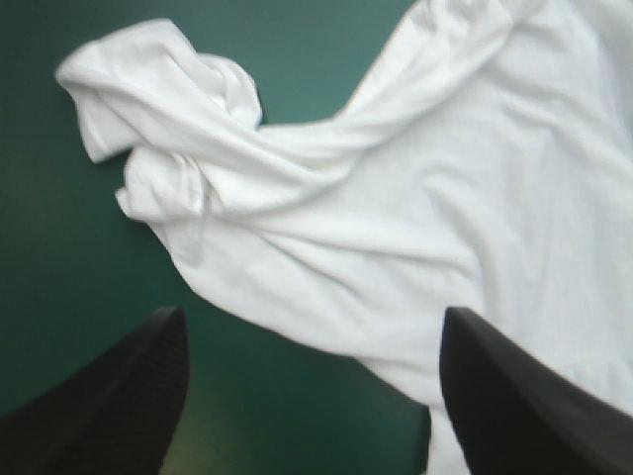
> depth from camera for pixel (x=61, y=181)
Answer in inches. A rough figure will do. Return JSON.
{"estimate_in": 15}
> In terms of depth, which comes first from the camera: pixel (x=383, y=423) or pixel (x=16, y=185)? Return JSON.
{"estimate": "pixel (x=383, y=423)"}
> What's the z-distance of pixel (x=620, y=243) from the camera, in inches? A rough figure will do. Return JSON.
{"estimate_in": 13}
